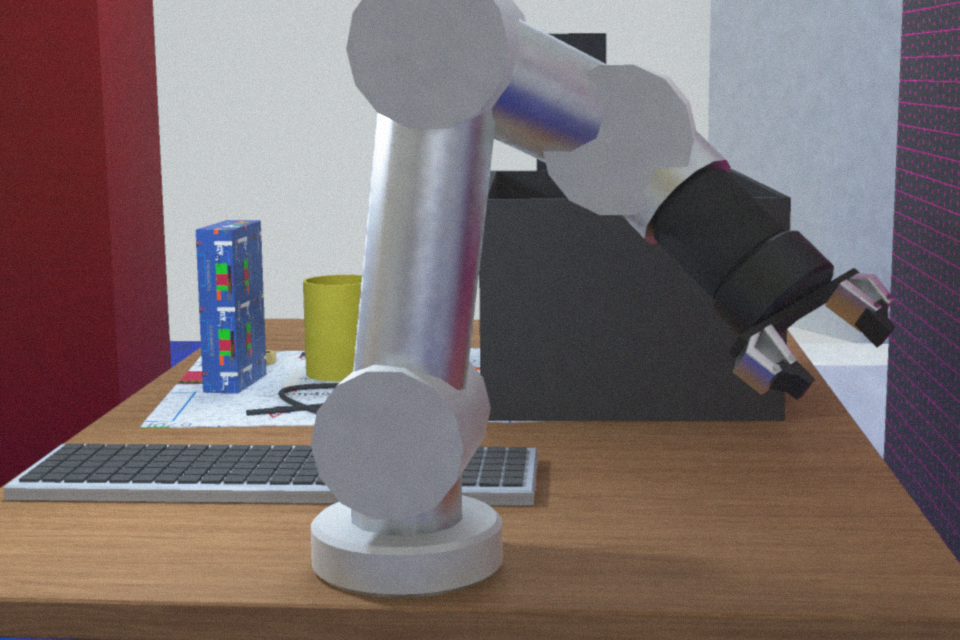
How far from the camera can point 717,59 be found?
681.9cm

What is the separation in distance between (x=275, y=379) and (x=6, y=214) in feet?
5.903

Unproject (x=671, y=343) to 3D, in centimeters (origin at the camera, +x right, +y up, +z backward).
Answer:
(18.8, -2.3, -136.6)

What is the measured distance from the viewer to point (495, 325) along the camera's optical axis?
137.0cm

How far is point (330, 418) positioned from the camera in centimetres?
92.0

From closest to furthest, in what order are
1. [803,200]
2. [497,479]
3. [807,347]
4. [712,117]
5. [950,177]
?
[497,479]
[950,177]
[807,347]
[803,200]
[712,117]

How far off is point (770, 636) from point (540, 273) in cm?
54.3

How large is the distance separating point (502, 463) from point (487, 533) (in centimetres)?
23.1

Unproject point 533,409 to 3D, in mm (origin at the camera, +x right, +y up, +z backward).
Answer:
(53, -89, -1383)

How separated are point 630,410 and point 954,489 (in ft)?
1.457

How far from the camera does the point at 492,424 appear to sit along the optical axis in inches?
54.25

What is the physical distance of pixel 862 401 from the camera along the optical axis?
368.6 cm

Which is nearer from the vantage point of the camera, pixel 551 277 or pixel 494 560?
pixel 494 560

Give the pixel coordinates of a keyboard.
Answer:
[235, 475]

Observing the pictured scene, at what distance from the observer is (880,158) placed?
581.5cm

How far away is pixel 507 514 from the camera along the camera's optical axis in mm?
1098

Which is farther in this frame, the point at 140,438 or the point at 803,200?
the point at 803,200

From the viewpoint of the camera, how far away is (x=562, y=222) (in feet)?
4.427

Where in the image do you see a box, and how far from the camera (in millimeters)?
(231, 305), 1499 millimeters
